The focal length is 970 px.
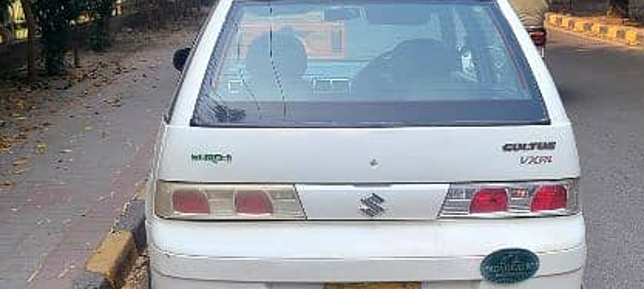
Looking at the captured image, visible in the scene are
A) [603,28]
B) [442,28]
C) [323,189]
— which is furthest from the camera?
[603,28]

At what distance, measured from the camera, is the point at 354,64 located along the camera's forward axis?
13.6 ft

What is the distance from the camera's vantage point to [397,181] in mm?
3329

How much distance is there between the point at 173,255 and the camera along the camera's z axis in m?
3.34

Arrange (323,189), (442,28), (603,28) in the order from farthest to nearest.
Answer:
(603,28) > (442,28) > (323,189)

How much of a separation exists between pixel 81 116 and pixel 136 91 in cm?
196

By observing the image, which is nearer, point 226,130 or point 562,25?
point 226,130

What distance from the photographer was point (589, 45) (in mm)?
17281

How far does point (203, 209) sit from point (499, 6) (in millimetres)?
1557

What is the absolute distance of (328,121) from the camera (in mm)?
3420

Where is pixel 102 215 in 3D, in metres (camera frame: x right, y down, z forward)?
(-1.33, 0.43, 5.87)

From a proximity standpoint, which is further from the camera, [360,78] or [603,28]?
[603,28]

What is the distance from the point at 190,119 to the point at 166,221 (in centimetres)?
37

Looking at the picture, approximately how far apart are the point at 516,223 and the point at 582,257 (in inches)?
11.1

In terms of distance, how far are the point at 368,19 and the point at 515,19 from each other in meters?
0.61

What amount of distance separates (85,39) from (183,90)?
15.0m

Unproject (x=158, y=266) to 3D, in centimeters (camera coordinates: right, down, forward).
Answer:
(-58, 43, 342)

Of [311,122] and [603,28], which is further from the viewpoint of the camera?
[603,28]

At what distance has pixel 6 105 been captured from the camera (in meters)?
10.6

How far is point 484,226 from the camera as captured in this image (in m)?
3.36

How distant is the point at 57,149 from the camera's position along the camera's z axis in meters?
8.12

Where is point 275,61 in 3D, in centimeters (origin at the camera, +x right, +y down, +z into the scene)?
(-18, -33, 385)

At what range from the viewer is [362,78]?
3.79 meters
